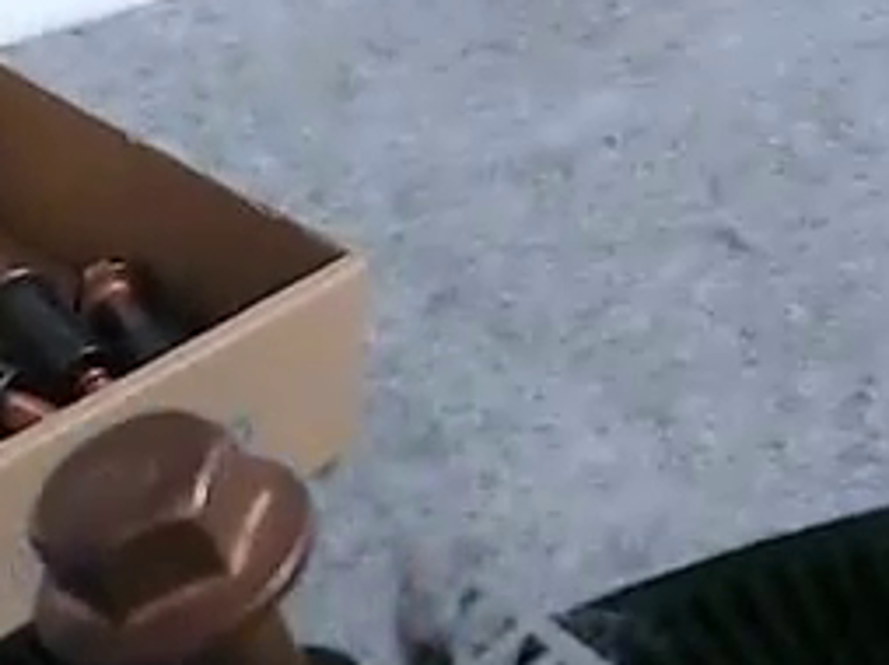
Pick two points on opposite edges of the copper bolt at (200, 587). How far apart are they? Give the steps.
Actual span ~ 1.7 cm
Opposite edges: (41, 591), (289, 586)
Span in pixels = sqrt((289 - 41)**2 + (591 - 586)**2) = 248 px
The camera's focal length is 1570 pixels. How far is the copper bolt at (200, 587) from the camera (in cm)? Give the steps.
Distance from the camera = focal length * actual span / span in pixels = 1570 * 1.7 / 248 = 10.8 cm
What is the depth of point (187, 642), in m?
0.10
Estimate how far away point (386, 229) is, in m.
0.43
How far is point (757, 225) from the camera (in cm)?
42.2
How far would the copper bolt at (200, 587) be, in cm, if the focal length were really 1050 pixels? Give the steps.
Distance from the camera = focal length * actual span / span in pixels = 1050 * 1.7 / 248 = 7.2 cm
